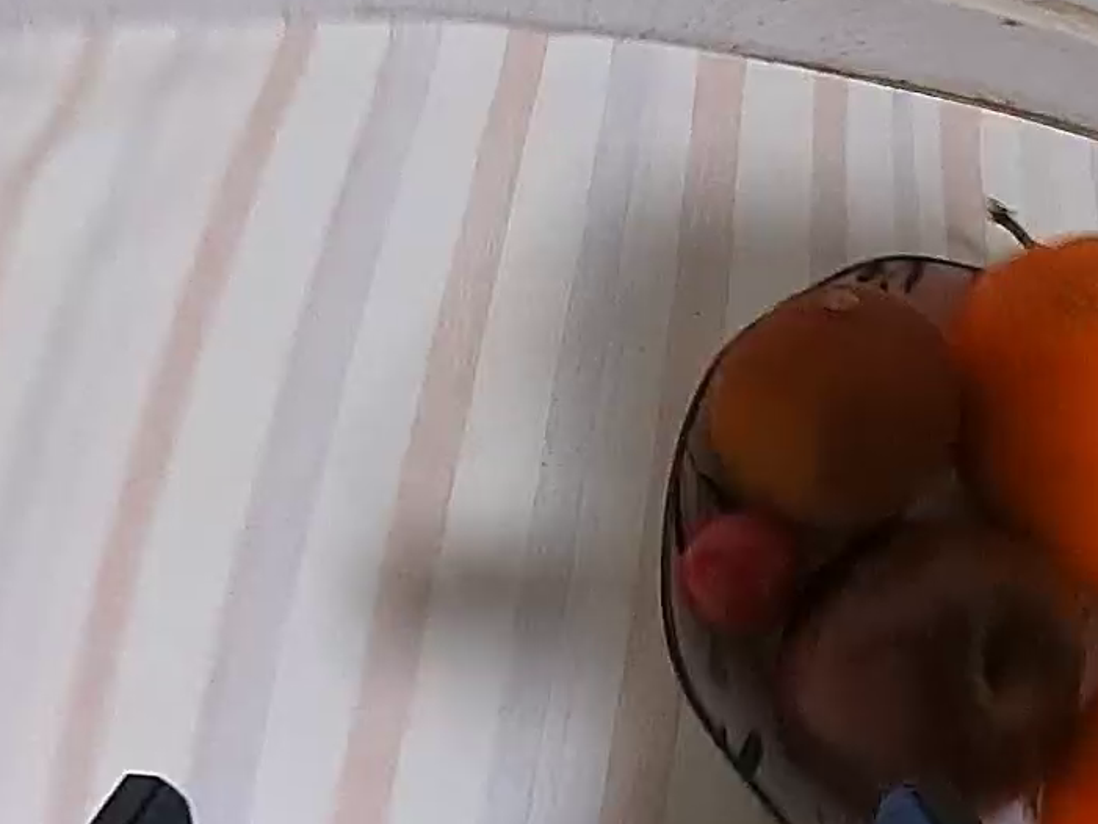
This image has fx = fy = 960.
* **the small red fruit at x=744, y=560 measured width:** 25 millimeters
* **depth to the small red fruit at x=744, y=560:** 195 millimeters
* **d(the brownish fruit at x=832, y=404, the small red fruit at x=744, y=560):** 37 millimeters
